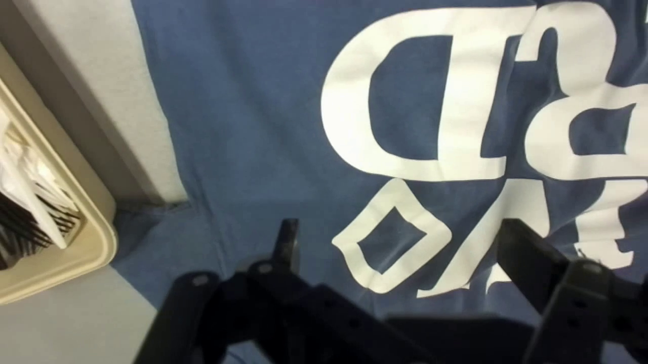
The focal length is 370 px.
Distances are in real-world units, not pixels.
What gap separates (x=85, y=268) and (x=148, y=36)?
0.162 meters

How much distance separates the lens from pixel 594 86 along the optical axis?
22.0 centimetres

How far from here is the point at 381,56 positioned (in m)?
0.226

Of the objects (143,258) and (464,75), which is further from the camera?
(143,258)

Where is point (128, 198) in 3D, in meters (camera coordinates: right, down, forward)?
(-0.154, 0.012, 0.290)

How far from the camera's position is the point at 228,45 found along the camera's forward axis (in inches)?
9.34

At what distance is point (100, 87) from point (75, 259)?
0.401ft

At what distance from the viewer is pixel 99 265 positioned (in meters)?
0.255

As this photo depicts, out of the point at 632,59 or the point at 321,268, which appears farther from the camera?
the point at 321,268

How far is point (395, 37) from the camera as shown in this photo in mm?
219

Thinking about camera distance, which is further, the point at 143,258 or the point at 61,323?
the point at 61,323

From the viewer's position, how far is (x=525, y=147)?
0.792 ft

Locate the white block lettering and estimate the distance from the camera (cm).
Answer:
(468, 101), 23.1 cm

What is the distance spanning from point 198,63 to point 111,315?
9.86 inches

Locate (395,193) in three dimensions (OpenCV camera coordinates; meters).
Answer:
(0.050, 0.007, 0.265)

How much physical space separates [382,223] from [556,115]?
5.19 inches

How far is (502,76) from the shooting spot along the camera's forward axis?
22.2 cm

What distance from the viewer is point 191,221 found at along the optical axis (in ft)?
0.960
